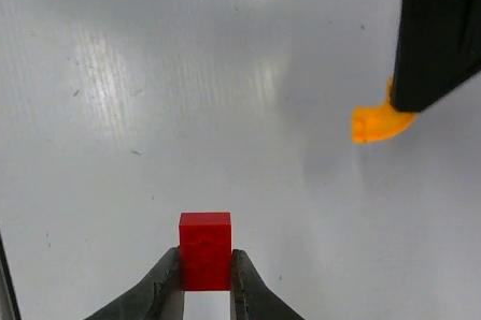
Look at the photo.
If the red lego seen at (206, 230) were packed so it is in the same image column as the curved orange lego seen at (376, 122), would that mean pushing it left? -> no
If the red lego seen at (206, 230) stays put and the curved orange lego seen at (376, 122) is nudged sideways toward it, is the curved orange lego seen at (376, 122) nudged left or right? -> left
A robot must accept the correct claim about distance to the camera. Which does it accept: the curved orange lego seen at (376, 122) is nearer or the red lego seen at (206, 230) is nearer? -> the red lego is nearer
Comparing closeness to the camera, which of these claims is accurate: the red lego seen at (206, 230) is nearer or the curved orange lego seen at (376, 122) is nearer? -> the red lego is nearer
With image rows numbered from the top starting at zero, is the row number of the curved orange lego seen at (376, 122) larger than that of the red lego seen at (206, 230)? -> no
